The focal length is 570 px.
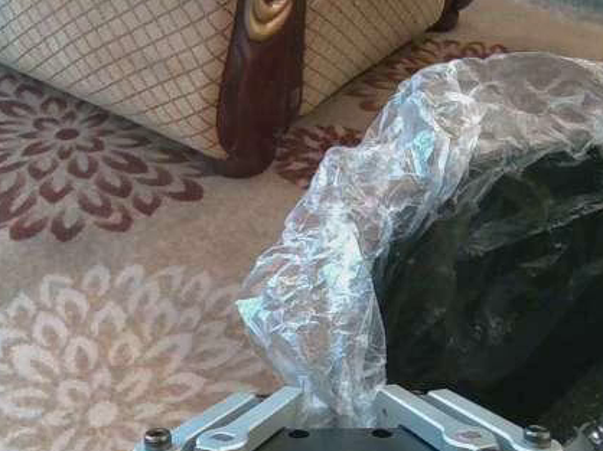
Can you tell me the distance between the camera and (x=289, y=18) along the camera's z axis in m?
0.796

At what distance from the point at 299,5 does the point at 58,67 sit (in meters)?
0.409

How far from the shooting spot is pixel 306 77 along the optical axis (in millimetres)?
946

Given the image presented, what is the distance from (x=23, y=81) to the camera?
44.15 inches

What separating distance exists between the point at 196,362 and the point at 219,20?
432 mm

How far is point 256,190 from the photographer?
0.895 meters

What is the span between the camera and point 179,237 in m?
0.798

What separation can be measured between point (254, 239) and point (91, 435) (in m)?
0.343

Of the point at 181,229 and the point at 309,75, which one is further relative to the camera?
the point at 309,75

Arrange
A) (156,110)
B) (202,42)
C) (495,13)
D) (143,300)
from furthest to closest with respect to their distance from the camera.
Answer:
(495,13)
(156,110)
(202,42)
(143,300)

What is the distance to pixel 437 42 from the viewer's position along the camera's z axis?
1.406 meters

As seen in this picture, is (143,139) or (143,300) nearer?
(143,300)

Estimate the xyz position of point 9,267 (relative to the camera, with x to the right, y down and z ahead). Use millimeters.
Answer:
(-378, 55, 732)

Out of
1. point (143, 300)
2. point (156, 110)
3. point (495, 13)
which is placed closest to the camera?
point (143, 300)

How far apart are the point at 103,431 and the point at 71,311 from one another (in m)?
0.175

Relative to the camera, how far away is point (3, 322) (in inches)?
26.07

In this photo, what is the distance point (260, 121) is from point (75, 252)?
321 mm

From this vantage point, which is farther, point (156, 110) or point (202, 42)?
point (156, 110)

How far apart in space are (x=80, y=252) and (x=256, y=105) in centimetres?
31.9

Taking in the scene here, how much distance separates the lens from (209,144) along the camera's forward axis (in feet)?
2.743

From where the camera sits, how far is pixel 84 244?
2.541ft

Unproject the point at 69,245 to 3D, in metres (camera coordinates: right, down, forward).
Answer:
(-0.313, 0.028, 0.770)

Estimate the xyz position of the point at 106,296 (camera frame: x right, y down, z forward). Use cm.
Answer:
(-24.3, 8.9, 70.5)
